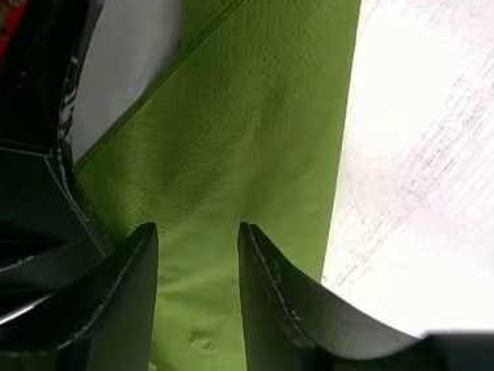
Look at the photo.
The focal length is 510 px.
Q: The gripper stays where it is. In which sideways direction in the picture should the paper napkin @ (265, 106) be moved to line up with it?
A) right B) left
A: B) left
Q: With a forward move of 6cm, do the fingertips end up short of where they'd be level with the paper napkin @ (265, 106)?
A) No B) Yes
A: A) No
